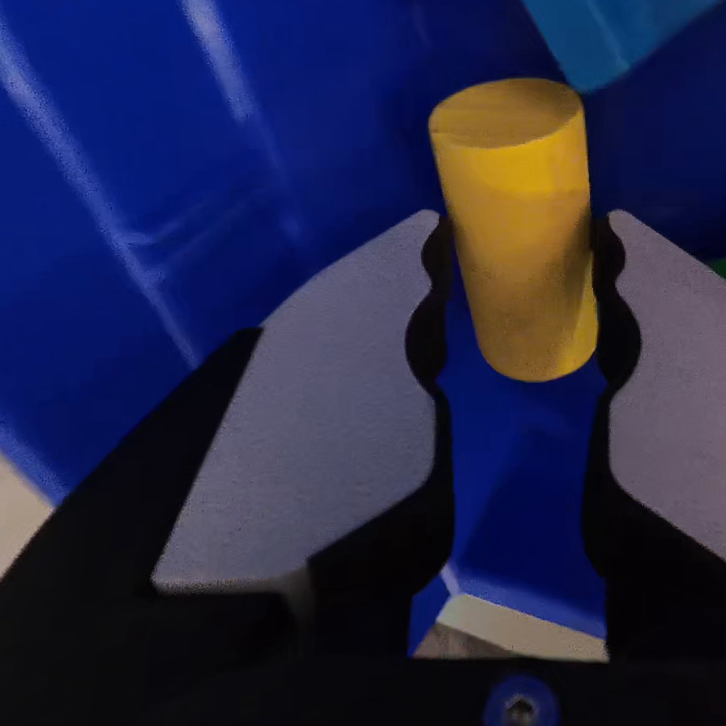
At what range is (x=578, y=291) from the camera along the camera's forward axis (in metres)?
0.128

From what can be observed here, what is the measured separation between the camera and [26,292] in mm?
95

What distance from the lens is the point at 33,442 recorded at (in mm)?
101

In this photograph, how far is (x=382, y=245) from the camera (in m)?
0.115

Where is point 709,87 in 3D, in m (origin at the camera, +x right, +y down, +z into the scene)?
(0.066, -0.052, 0.106)

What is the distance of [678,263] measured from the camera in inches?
3.90

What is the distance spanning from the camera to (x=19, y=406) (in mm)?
98

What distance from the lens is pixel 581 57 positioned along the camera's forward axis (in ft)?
0.282

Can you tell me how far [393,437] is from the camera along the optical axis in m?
0.081

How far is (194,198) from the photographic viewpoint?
0.348 ft
